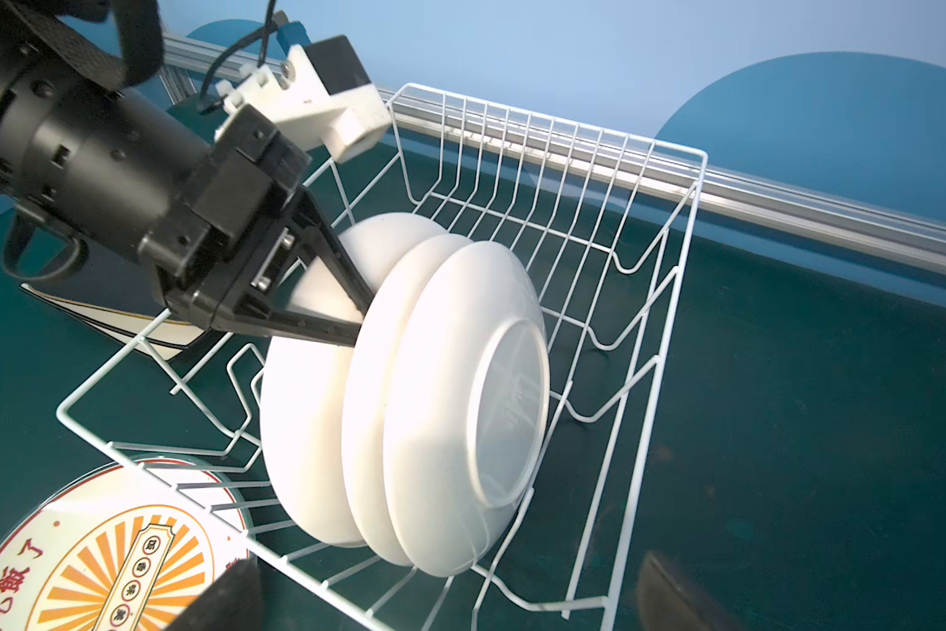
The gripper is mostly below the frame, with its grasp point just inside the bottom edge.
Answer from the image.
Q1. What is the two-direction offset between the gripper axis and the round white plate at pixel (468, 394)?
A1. right: 1.7 centimetres, down: 3.5 centimetres

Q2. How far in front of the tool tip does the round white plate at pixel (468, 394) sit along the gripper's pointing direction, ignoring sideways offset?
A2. 12.0 centimetres

